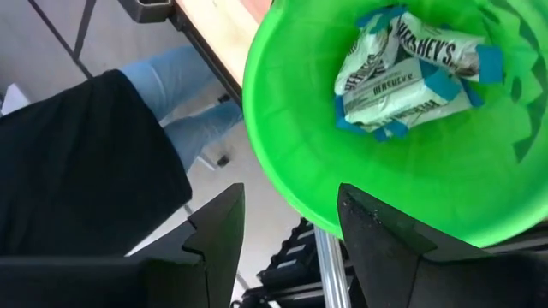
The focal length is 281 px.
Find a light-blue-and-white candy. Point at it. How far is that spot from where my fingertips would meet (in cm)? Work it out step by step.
Where the fingertips would meet: pixel (299, 200), depth ~ 10.9 cm
Light-blue-and-white candy: pixel (411, 72), depth ~ 20.7 cm
Ahead = object depth - fingertip depth = 20.7 - 10.9 = 9.8 cm
Right of the fingertips ~ 9.3 cm
Down from the fingertips ~ -7.8 cm
Straight-line distance = sqrt(ahead**2 + right**2 + down**2) = sqrt(9.8**2 + 9.3**2 + (-7.8)**2) = 15.6 cm
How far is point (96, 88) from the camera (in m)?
0.572
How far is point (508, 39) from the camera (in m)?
0.155
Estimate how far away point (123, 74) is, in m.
0.622
